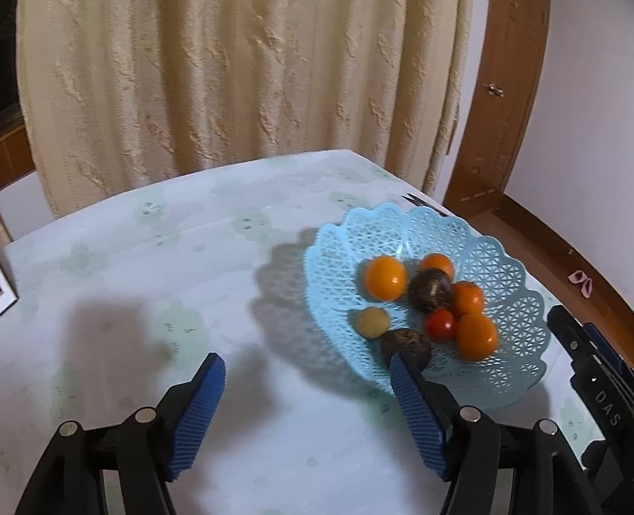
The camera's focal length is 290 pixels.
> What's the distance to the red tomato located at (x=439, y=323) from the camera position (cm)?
About 21.6 centimeters from the camera.
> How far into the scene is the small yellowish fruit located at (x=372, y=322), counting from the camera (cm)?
About 21.6 centimeters from the camera.
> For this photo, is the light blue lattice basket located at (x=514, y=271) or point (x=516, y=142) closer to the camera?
The light blue lattice basket located at (x=514, y=271) is nearer.
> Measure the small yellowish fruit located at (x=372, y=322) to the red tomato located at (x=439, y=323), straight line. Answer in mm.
Close to 57 millimeters.
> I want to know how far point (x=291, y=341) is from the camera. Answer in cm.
It's roughly 22.1 centimeters from the lens.
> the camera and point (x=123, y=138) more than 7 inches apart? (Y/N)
Y.
